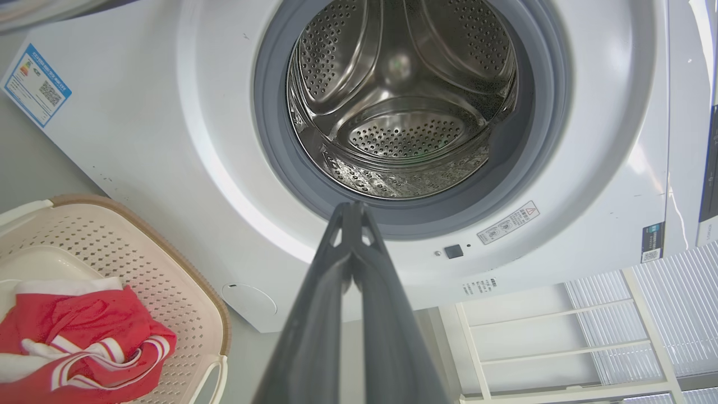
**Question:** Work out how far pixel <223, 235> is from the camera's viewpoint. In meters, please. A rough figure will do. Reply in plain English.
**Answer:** Pixel <223, 235> appears at a camera distance of 0.44 meters.

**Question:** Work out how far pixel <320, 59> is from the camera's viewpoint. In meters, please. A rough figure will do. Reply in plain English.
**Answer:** Pixel <320, 59> appears at a camera distance of 0.66 meters.

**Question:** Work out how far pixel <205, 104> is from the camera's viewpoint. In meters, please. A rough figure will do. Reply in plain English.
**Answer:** Pixel <205, 104> appears at a camera distance of 0.34 meters.

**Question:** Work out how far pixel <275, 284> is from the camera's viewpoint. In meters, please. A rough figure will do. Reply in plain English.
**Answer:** Pixel <275, 284> appears at a camera distance of 0.49 meters.

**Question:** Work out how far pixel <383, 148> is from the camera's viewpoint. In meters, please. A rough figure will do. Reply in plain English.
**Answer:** Pixel <383, 148> appears at a camera distance of 0.77 meters.

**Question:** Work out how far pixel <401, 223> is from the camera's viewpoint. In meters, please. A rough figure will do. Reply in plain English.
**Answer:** Pixel <401, 223> appears at a camera distance of 0.40 meters.

